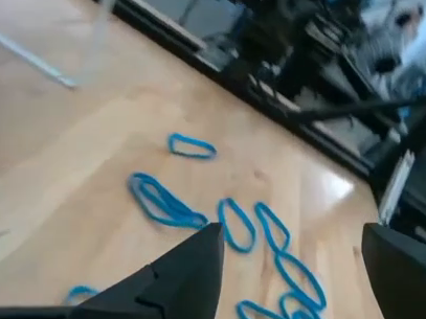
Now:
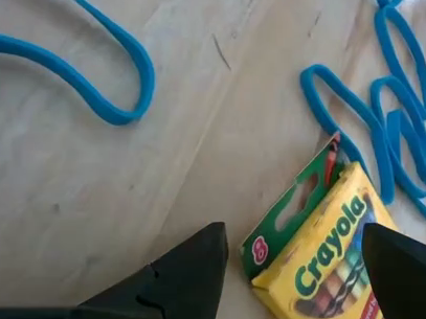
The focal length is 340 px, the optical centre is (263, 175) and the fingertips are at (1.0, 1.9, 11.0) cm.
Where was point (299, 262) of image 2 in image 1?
out of view
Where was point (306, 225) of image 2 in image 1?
out of view
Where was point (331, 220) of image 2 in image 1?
out of view
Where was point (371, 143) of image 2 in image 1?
out of view
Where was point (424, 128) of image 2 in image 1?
[319, 316]
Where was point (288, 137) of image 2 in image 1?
out of view
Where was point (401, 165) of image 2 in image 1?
out of view
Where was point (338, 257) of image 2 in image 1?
out of view
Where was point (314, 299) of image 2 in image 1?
out of view
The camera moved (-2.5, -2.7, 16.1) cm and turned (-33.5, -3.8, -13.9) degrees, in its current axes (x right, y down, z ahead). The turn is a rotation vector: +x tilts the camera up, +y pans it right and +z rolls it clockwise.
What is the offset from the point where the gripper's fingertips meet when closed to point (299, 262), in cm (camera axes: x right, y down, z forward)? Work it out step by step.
In image 1: out of view, so can't triangulate
Depth ~ 11.5 cm
Right of the camera = (x - centre x) * depth / focal length = (299 - 263) * 11.5 / 340 = 1.2 cm
Down from the camera = (y - centre y) * depth / focal length = (262 - 175) * 11.5 / 340 = 2.9 cm
Offset = (right, down, depth) - fingertips = (1.2, 2.9, 11.5) - (1.0, 1.9, 11.0) = (0.2, 1.0, 0.5) cm
Would the fingertips close on that exact spot? maybe
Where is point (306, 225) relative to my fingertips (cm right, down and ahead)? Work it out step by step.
In image 1: out of view, so can't triangulate
Depth ~ 12.5 cm
Right of the camera = (x - centre x) * depth / focal length = (306 - 263) * 12.5 / 340 = 1.6 cm
Down from the camera = (y - centre y) * depth / focal length = (225 - 175) * 12.5 / 340 = 1.8 cm
Offset = (right, down, depth) - fingertips = (1.6, 1.8, 12.5) - (1.0, 1.9, 11.0) = (0.6, -0.1, 1.5) cm
Would the fingertips close on that exact spot? maybe
